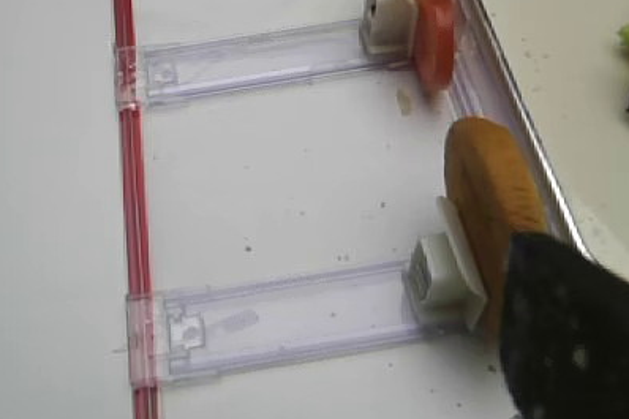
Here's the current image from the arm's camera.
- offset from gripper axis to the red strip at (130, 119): left: 5.0 cm, then down: 7.9 cm
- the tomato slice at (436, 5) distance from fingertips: 25.5 cm
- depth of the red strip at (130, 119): 39.6 cm
